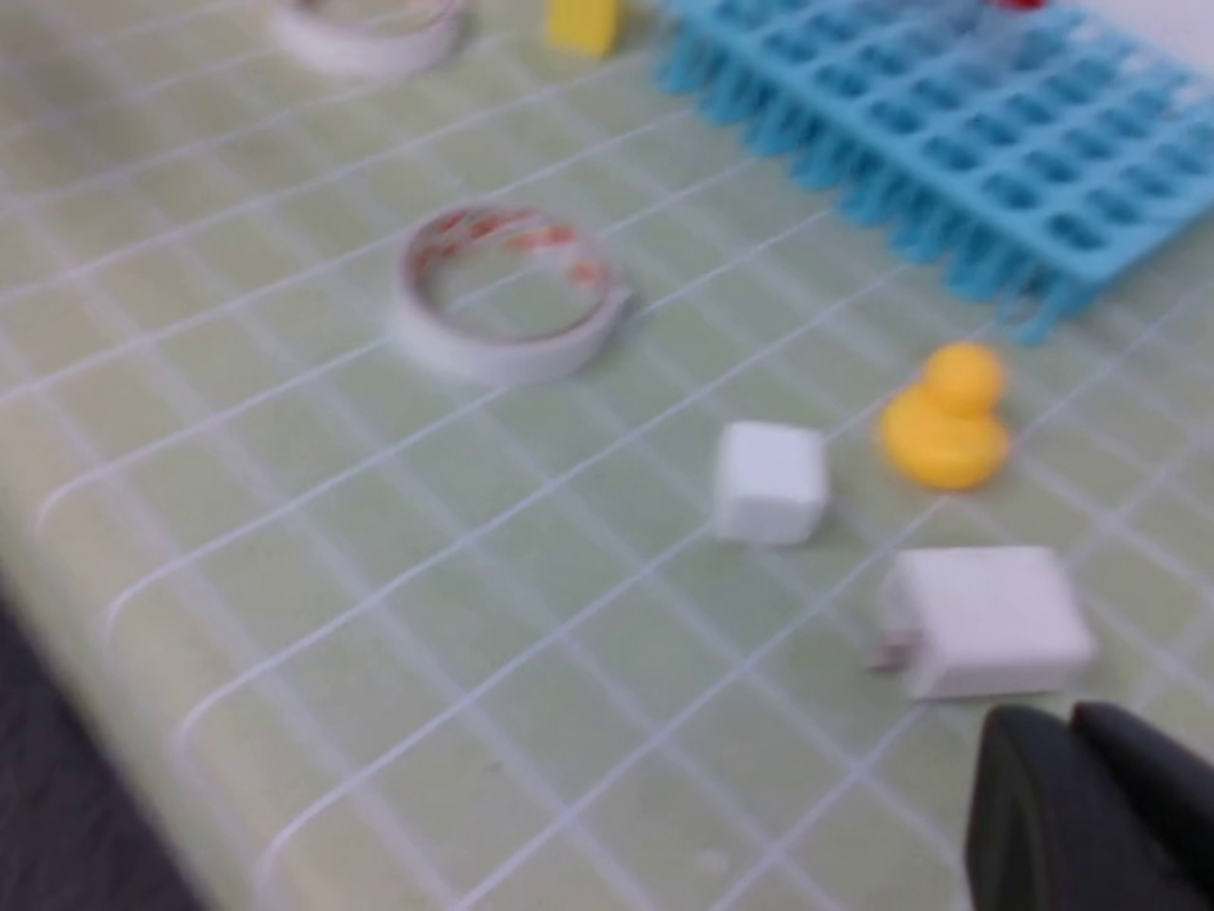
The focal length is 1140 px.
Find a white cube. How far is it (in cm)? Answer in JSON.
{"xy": [772, 484], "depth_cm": 40.6}
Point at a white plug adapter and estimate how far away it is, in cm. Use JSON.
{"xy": [987, 623], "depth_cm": 37.8}
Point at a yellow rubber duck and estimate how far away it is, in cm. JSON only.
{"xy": [947, 420], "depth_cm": 44.6}
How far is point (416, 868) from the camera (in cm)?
32.9
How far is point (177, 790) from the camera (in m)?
0.360
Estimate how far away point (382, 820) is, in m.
0.336
